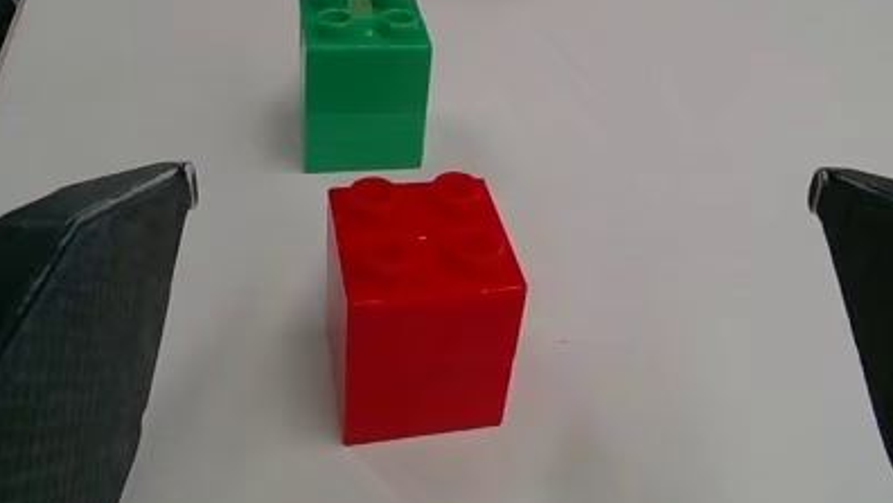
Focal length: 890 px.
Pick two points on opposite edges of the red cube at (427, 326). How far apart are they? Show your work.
True size ≈ 4.7 cm
Edge pixels: (417, 184), (435, 431)
Apparent size = √((435 - 417)² + (431 - 184)²) = 248 px
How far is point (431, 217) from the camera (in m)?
0.163
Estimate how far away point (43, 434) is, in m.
0.066
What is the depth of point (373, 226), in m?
0.160
